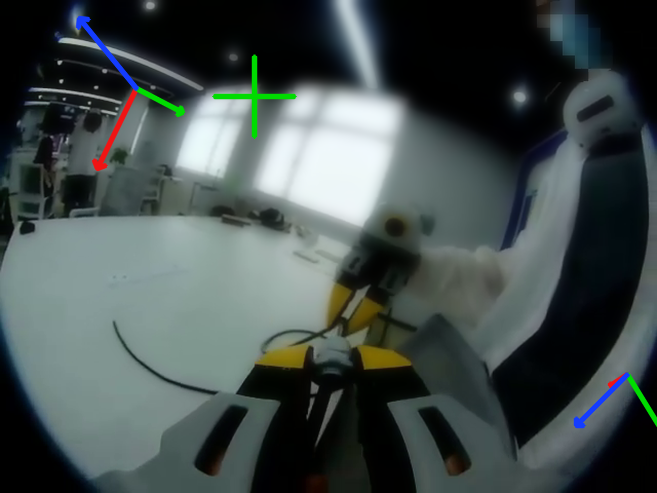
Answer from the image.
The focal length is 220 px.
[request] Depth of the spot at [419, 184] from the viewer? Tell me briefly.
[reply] Around 2.21m.
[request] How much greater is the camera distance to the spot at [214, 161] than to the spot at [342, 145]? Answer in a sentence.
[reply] I'd say 0.54m.
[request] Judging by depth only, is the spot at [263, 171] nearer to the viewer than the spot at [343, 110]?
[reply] no
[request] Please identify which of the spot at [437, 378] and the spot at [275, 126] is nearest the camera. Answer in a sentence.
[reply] It looks like the spot at [437, 378] is nearer.
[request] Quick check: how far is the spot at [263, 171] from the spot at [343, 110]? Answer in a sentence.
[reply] That's roughly 1.34m.
